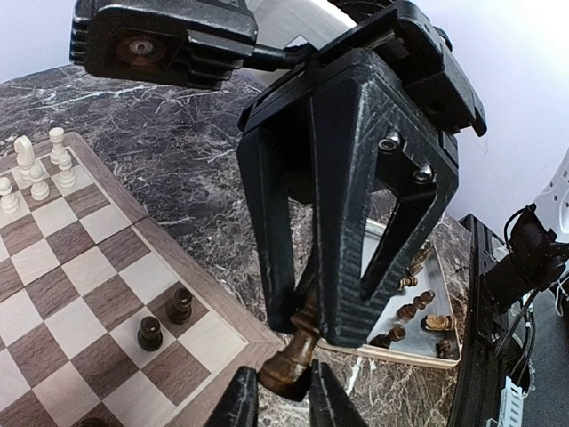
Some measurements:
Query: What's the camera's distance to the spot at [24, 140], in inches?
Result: Approximately 7.0 in.
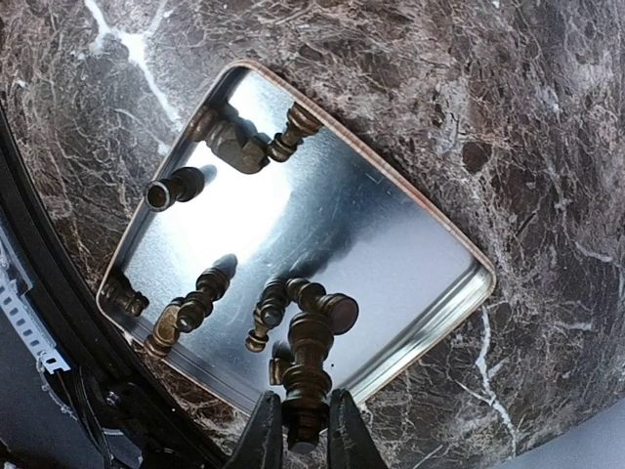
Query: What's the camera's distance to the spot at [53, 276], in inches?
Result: Approximately 7.5 in.
